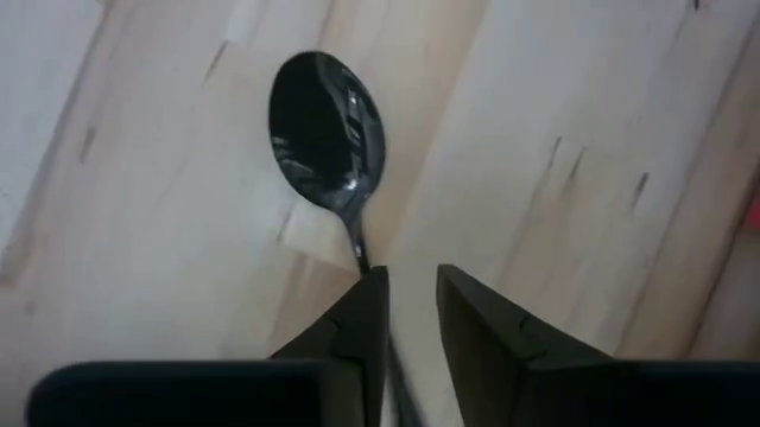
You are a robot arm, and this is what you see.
If the gripper moves 1 cm in the direction it points, is it still short of the black spoon at pixel x=327, y=125, or not? Write 1 for yes and 0 for no.
1
How much should the claw move across and up or down to aim at the black spoon at pixel x=327, y=125? Answer in a sentence.
Shift 2.8 cm left and 4.1 cm up.
